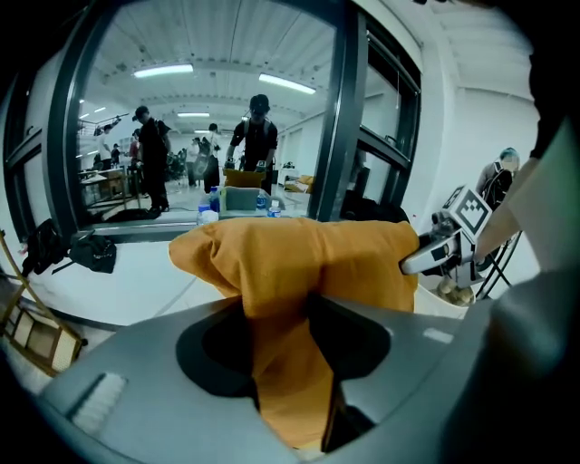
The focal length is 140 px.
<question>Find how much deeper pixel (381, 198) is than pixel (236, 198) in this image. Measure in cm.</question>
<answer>30 cm</answer>
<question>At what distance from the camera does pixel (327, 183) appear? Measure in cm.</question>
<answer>81 cm</answer>
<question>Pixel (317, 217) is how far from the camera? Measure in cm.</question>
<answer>93 cm</answer>
